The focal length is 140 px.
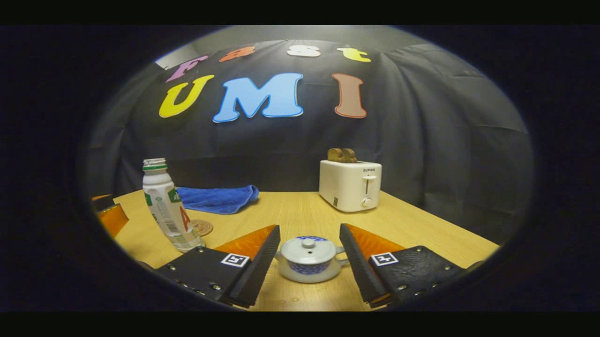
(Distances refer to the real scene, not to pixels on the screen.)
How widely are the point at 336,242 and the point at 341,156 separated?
31.8 cm

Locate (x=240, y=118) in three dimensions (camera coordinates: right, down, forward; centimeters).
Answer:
(-23.6, -27.2, 46.9)

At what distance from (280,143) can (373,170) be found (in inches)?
13.66

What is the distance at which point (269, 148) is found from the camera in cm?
51.9

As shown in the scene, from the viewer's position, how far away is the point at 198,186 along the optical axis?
0.526 m

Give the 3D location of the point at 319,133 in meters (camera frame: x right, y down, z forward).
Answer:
(0.076, -0.205, 0.522)

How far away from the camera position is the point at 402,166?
19.47 inches

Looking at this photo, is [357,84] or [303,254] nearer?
[303,254]

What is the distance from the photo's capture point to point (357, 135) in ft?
1.765

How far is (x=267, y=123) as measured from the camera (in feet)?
1.608

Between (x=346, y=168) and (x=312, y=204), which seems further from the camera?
(x=312, y=204)

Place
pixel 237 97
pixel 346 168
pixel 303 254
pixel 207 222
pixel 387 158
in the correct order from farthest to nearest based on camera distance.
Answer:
pixel 387 158 > pixel 237 97 > pixel 346 168 > pixel 207 222 > pixel 303 254

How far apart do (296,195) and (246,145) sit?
294 mm

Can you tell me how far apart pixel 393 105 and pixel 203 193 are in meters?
0.927

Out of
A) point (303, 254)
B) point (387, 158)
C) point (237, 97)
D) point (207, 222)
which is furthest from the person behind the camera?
point (387, 158)

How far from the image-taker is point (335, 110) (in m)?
0.500

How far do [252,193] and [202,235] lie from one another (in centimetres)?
24.4

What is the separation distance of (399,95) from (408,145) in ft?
1.002

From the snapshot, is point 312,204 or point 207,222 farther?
point 312,204

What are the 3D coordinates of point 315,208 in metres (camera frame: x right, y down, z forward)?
(0.044, 0.097, 0.416)

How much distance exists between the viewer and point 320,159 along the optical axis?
55.3 centimetres

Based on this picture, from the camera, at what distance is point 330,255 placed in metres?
0.135

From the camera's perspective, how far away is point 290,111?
48.5cm
